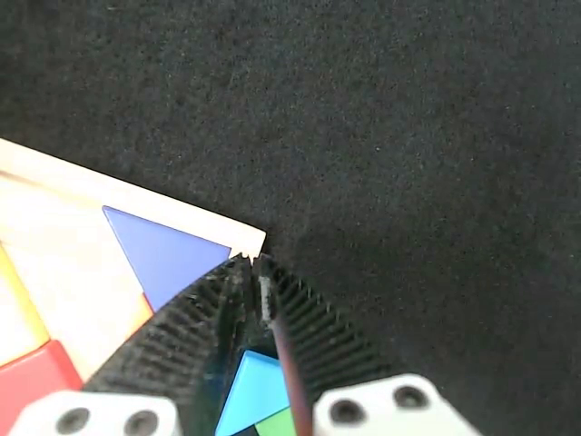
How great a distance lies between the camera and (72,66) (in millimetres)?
150

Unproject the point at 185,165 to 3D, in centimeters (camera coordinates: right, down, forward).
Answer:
(-3.8, -1.7, 15.6)

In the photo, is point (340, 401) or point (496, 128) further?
point (496, 128)

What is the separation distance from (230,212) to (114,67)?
68mm

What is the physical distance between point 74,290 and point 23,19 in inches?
3.91

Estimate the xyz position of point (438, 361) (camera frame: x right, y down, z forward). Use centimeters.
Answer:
(6.3, 6.2, 17.0)

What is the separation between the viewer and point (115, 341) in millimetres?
148

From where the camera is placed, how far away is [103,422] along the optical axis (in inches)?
2.78

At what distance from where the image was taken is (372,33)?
16.2 cm

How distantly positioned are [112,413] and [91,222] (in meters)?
0.093

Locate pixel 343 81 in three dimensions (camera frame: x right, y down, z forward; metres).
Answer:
(0.023, -0.051, 0.162)

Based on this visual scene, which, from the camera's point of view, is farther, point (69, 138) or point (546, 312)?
point (546, 312)

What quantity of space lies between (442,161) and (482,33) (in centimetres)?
5.4

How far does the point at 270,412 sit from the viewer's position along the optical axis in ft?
0.514

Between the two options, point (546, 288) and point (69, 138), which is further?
point (546, 288)

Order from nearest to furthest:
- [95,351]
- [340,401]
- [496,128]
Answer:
[340,401] → [95,351] → [496,128]

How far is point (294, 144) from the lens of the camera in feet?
0.527

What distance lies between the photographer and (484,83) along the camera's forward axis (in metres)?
0.169

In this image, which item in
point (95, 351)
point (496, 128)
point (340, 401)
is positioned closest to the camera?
point (340, 401)

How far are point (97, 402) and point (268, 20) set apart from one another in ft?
0.454

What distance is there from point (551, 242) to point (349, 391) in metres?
0.141

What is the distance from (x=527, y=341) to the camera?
17.5 cm

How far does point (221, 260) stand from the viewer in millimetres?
155
